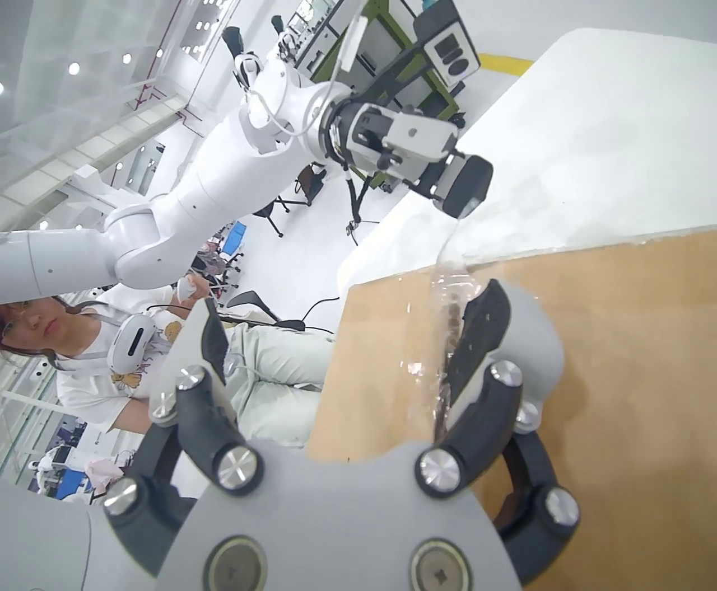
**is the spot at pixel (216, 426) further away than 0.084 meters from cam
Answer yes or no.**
No

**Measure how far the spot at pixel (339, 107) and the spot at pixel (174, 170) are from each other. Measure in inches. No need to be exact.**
~258 inches

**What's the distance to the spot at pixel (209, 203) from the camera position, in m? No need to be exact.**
~0.33 meters

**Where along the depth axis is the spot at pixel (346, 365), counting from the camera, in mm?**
~206 millimeters

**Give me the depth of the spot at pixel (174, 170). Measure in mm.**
~5311 millimeters

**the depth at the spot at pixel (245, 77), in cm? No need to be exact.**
~236 centimeters

